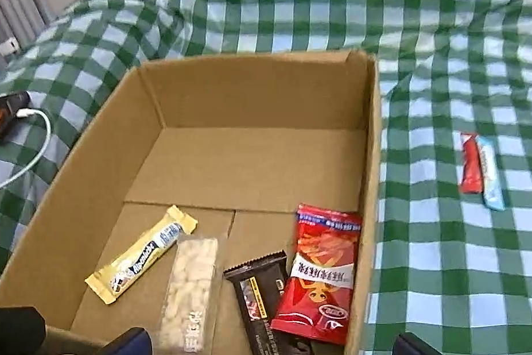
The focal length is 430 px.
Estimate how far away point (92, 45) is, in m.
0.524
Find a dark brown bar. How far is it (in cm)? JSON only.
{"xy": [271, 319], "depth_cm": 33.8}
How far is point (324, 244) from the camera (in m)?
0.380
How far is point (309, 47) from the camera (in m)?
0.659
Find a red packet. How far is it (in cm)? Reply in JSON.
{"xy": [320, 276], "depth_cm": 35.7}
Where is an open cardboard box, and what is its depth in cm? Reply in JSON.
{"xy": [372, 149], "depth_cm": 32.7}
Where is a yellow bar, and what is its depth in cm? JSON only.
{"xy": [142, 261], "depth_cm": 39.7}
